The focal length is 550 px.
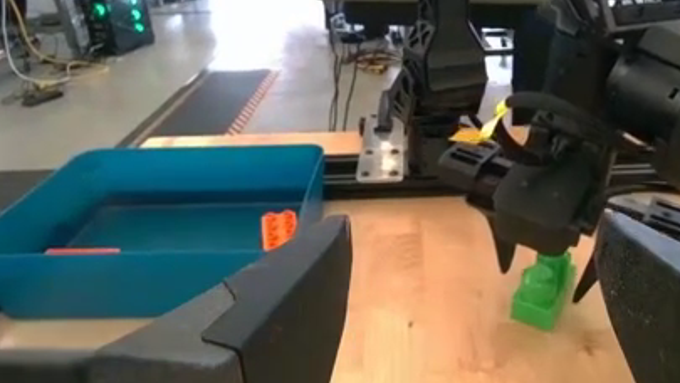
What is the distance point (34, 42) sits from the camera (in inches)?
169.48

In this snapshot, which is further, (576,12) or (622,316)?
(576,12)

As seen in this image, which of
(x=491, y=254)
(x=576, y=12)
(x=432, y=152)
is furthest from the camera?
(x=432, y=152)

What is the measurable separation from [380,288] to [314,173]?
4.84 inches

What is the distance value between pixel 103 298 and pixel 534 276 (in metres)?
0.326

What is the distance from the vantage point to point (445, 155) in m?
0.397

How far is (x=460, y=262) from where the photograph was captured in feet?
1.549

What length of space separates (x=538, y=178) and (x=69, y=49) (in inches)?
184.99

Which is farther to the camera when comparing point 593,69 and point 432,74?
point 432,74

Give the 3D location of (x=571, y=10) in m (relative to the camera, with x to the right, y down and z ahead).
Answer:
(0.128, -0.100, 0.281)

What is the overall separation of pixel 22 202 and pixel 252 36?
4493 millimetres

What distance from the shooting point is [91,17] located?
4358 millimetres

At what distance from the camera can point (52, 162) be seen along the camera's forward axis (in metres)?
2.845

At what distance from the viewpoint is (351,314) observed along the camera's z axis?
43.5cm

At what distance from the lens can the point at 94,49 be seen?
4.502 meters

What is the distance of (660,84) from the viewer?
0.249 meters

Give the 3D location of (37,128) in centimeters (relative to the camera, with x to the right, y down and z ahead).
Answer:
(-164.5, -35.6, 324.4)

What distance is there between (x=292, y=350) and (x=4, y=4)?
4.735m

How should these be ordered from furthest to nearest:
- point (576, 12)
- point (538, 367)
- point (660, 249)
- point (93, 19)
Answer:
point (93, 19) → point (538, 367) → point (576, 12) → point (660, 249)

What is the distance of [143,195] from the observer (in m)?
0.600

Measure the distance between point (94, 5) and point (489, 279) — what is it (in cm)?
456.5

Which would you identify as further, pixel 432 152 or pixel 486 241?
pixel 432 152

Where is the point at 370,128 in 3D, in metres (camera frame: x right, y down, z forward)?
(0.040, -0.079, 0.678)
